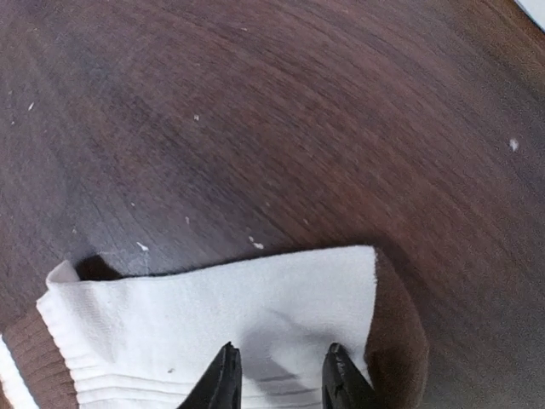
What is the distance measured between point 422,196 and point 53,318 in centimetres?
18.0

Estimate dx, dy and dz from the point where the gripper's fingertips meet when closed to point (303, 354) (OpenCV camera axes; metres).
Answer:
(0.008, 0.002, 0.005)

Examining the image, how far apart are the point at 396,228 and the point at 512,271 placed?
0.057 m

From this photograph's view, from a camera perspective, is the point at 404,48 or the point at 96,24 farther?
the point at 96,24

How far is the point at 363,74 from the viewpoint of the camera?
0.100 meters

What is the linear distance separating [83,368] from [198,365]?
0.070 m

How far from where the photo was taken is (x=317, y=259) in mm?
98

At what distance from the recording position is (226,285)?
10.1cm

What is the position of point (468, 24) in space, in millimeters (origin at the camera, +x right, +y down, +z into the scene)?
(89, -83, 95)

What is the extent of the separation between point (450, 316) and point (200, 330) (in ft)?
0.318

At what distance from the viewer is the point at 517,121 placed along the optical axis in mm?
91

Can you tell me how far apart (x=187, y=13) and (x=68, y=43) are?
83 mm

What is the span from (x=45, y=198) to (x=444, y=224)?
18.3cm

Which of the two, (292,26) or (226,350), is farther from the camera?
(292,26)

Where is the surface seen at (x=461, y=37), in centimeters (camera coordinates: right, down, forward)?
(8.2, -7.3, 9.5)

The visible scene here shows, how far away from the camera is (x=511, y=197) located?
0.090 m

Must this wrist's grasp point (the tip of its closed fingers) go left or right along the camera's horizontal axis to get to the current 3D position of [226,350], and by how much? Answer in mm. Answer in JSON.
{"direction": "left", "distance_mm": 18}

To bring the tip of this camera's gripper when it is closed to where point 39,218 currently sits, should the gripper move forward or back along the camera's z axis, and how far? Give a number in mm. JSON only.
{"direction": "forward", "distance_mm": 25}

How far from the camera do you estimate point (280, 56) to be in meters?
0.105

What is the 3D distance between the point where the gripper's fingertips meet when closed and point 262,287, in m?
0.026

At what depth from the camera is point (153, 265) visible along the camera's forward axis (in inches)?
4.18

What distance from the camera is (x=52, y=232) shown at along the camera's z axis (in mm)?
115

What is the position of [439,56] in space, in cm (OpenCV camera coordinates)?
(6.8, -6.1, 9.6)

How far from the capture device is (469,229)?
9.2cm
